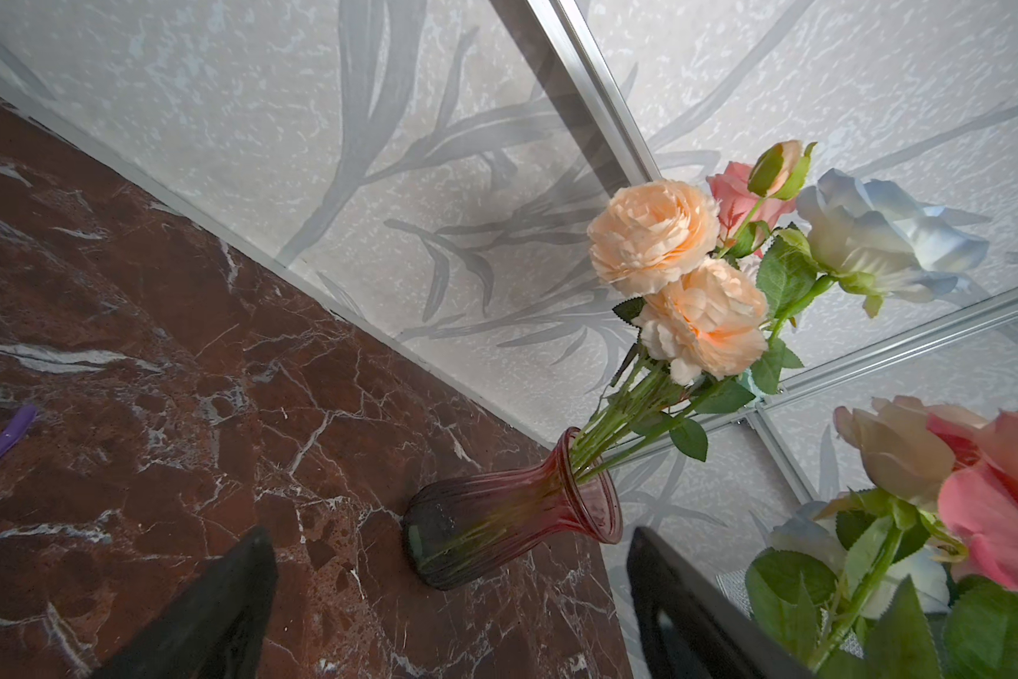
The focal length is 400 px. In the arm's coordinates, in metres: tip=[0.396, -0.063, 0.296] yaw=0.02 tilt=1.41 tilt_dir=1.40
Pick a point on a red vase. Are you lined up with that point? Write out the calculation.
Red vase: at (486, 523)
Where the gripper would land if lowered vertically: below the picture
Offset right in the picture ≈ 0.252 m
Offset up in the picture ≈ 0.138 m
Picture right, in the arm's axes = (cos(yaw), sin(yaw)) = (cos(0.02), sin(0.02)) = (1.000, 0.020)
Picture up, in the arm's axes = (-sin(yaw), cos(yaw)) = (-0.020, 1.000)
Move = offset right × picture right + offset up × picture up = 0.252 × (1.000, 0.020) + 0.138 × (-0.020, 1.000) = (0.249, 0.143) m
New position = tip + move = (0.396, -0.063) + (0.249, 0.143) = (0.645, 0.080) m
Length of the move = √(0.249² + 0.143²) = 0.287 m
Lined up (within 0.02 m)? 0.287 ≥ 0.02, so no
